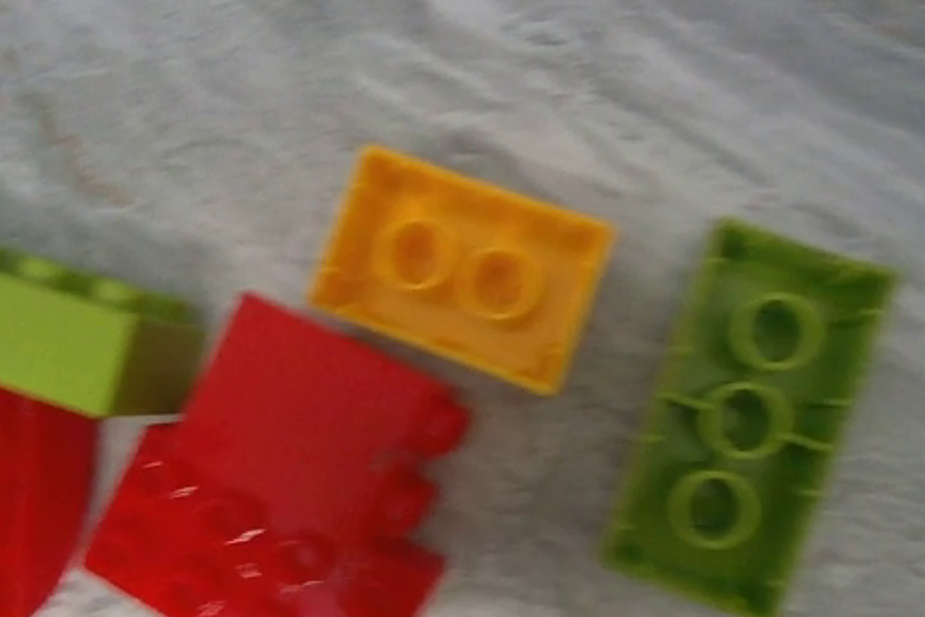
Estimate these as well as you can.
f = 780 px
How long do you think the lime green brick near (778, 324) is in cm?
6.2 centimeters

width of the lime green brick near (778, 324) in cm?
3.0 centimeters

